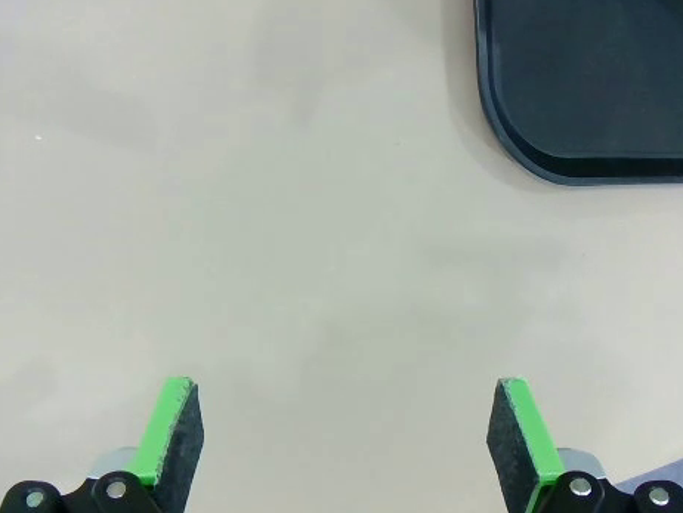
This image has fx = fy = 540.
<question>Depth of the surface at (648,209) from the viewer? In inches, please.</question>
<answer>roughly 11.8 in</answer>
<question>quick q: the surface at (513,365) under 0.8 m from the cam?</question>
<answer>yep</answer>
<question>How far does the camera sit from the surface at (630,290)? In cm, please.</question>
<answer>roughly 31.4 cm</answer>
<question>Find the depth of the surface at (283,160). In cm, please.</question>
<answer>roughly 26.6 cm</answer>
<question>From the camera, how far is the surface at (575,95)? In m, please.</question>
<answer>roughly 0.269 m</answer>
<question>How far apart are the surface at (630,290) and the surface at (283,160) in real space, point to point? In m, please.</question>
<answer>roughly 0.234 m</answer>
